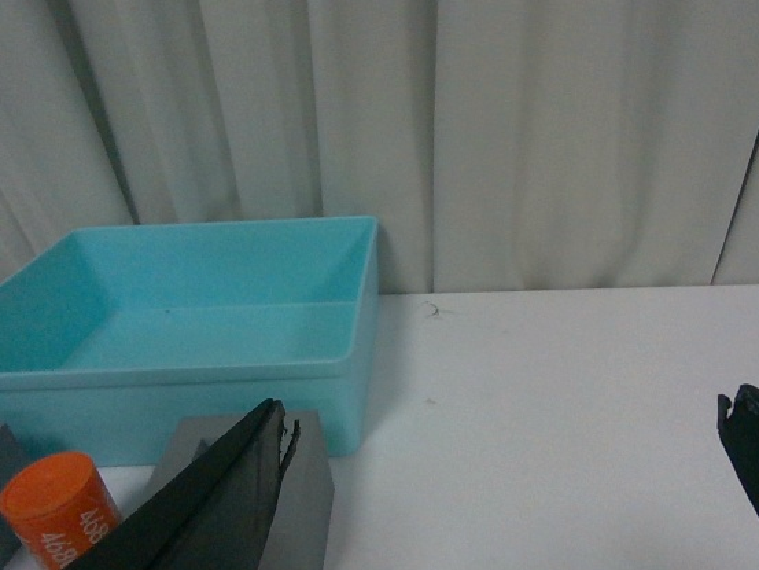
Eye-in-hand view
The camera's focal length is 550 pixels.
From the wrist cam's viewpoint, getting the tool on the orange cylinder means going down.
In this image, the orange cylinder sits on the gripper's left.
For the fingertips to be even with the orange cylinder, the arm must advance 12.1 cm.
